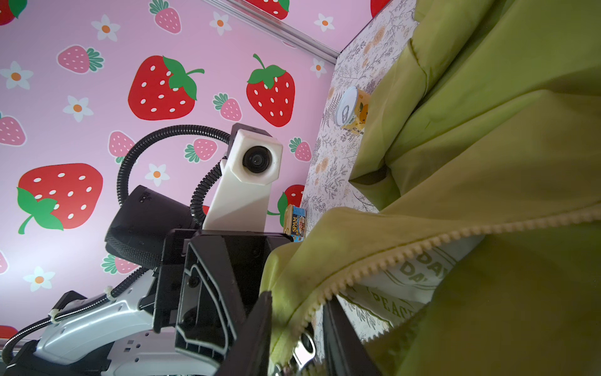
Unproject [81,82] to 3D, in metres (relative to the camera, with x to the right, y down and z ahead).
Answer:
(-0.577, -0.254, 0.563)

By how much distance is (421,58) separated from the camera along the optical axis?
19.7 cm

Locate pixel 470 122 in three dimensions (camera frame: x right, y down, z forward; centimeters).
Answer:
(15.1, -4.9, 18.2)

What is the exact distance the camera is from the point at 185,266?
5.19 inches

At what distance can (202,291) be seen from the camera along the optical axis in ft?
0.417

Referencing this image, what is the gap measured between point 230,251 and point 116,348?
0.361 m

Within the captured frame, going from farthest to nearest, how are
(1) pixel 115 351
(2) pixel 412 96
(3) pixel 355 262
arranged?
1. (1) pixel 115 351
2. (2) pixel 412 96
3. (3) pixel 355 262

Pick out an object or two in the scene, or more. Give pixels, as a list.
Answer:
- metal slider (305,345)

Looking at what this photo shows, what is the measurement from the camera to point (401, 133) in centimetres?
22.9

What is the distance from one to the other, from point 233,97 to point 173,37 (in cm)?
22.1

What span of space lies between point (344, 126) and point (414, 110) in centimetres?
19.5

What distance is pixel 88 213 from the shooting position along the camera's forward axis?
1.925 ft

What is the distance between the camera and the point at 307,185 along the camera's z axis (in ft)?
2.232

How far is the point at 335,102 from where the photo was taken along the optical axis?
2.072ft

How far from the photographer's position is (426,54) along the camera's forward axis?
0.194 metres

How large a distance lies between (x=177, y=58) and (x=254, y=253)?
0.692 m

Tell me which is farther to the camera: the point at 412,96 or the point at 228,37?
the point at 228,37

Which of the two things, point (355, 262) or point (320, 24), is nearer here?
point (355, 262)
